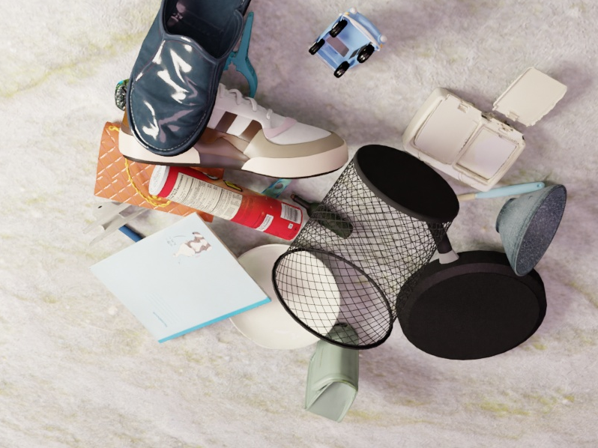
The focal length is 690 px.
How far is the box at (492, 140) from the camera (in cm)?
89.5
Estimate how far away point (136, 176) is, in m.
0.937
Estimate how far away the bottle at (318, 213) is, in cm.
100.0
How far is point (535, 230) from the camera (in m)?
0.923
